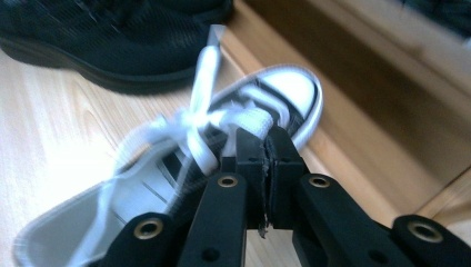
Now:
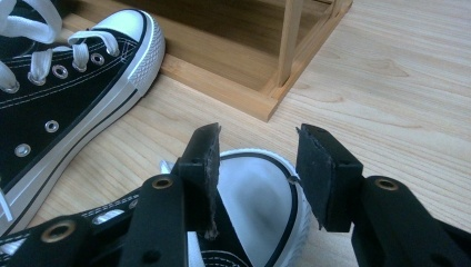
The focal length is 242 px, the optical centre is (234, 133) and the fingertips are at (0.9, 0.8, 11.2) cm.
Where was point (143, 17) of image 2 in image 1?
[315, 89]
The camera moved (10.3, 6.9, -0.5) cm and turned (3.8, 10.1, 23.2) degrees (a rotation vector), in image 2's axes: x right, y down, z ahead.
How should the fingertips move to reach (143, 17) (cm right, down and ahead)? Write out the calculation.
Match in image 1: (315, 89)
Lens distortion: small
Corrected for the turn = (315, 89) rotated by (-3.8, -10.1, -23.2) degrees = (251, 88)
Shift in x = 251 - 143 = 108 px
Pixels from centre = 251 - 234 = 17 px
Depth = (focal length × move right - pixels from centre × move ahead) / shift = (242 × 10.3 - 17 × (-0.5)) / 108 = (2492.6 - (-8.5)) / 108 = 2501.1 / 108 = 23.2 cm
Right of the camera = (x - centre x) × depth / focal length = (143 - 234) × 23.2 / 242 = -8.7 cm
Down from the camera = (y - centre y) × depth / focal length = (17 - 133) × 23.2 / 242 = -11.1 cm
From the fingertips = (right, down, depth) - fingertips = (-8.7, -11.1, 23.2) - (0.9, 0.8, 11.2) = (-9.6, -11.9, 12.0) cm
Between the fingers? no
